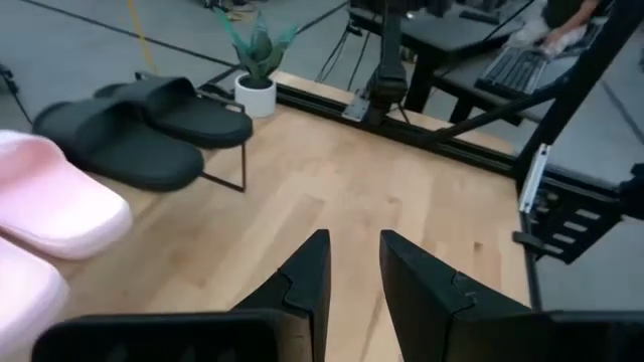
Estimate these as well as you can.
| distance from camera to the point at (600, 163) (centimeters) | 231.9 |
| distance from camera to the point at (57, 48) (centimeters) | 265.1 |
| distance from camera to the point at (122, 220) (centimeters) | 32.0 |
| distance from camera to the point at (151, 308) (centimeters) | 43.2 |
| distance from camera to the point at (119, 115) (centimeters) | 41.5 |
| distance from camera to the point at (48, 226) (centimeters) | 29.9 |
